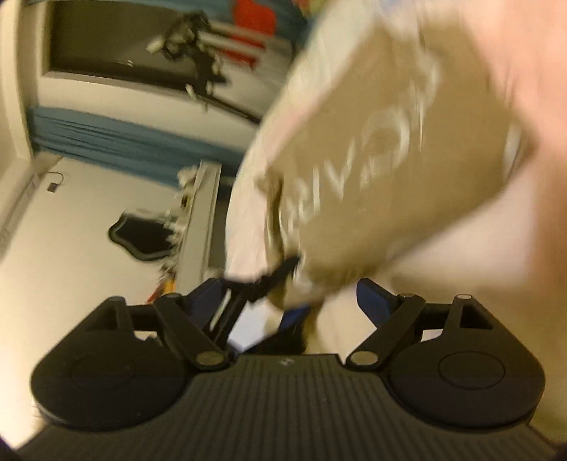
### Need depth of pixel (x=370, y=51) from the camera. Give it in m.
0.229 m

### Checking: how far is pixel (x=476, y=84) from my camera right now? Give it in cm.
11.7 cm

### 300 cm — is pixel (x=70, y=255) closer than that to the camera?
Yes

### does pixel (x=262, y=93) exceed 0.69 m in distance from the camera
Yes

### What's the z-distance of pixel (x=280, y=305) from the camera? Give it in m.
0.244 m

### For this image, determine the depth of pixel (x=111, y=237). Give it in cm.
150.1 cm

